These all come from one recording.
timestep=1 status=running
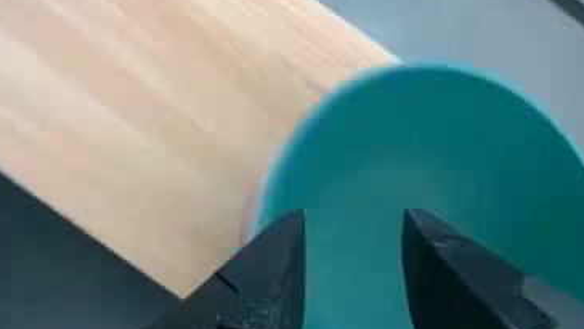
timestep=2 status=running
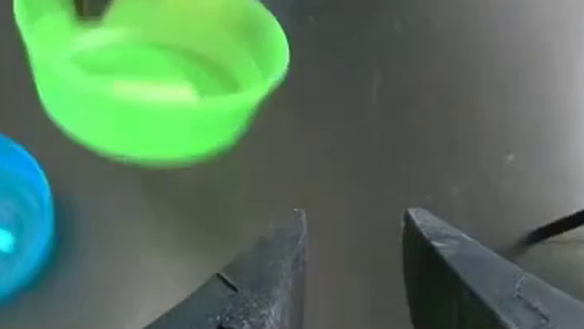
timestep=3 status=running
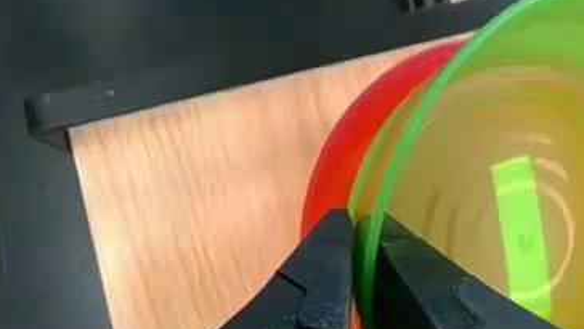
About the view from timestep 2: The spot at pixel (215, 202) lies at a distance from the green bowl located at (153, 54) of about 15.2 cm.
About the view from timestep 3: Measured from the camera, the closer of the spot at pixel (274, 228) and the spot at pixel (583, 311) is the spot at pixel (583, 311).
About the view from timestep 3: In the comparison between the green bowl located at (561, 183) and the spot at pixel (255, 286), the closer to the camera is the green bowl located at (561, 183).
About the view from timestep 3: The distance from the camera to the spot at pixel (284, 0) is 35.9 cm.
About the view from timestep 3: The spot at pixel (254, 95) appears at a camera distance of 19.4 cm.
